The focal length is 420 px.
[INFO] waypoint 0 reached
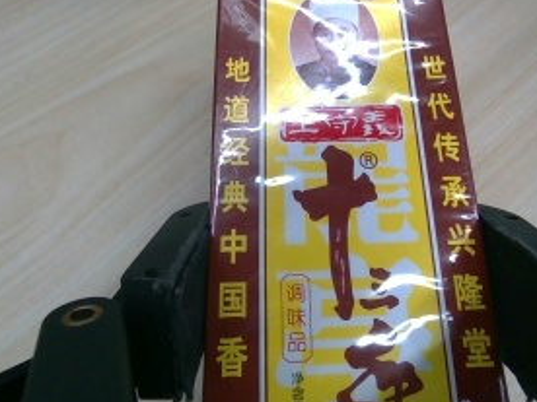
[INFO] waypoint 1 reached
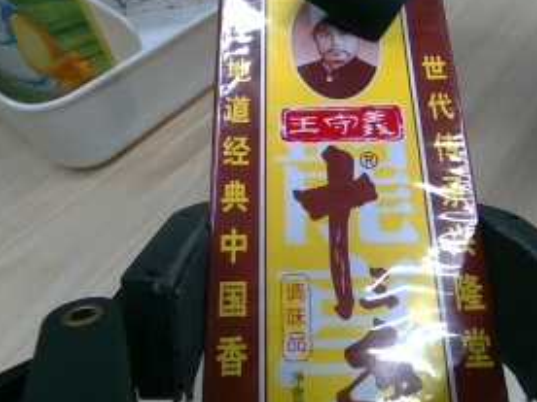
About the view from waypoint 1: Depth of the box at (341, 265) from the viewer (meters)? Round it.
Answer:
0.08
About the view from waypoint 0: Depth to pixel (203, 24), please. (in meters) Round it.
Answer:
0.18
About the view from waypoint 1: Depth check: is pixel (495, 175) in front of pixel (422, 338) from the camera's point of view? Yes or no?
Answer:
no
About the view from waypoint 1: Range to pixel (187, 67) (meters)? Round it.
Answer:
0.22
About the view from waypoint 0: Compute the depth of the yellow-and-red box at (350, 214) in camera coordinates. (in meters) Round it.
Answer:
0.08
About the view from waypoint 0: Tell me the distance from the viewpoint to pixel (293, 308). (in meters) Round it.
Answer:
0.07
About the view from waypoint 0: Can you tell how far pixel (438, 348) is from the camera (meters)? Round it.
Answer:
0.07
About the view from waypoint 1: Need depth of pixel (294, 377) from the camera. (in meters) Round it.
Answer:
0.07
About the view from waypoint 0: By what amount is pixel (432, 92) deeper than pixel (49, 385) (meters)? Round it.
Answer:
0.03
